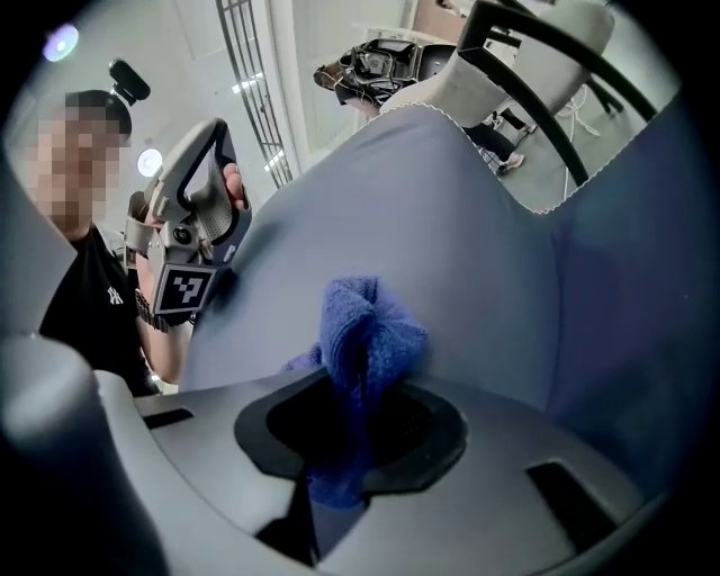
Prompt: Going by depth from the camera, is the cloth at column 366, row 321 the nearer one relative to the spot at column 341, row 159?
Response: Yep.

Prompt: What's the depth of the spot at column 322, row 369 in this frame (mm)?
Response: Around 86 mm.

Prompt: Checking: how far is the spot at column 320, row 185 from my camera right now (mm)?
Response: Around 197 mm.

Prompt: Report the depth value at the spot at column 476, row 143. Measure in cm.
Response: Around 77.2 cm.

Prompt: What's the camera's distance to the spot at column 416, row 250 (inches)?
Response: Around 5.5 in.

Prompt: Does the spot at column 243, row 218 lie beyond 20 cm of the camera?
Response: Nope.

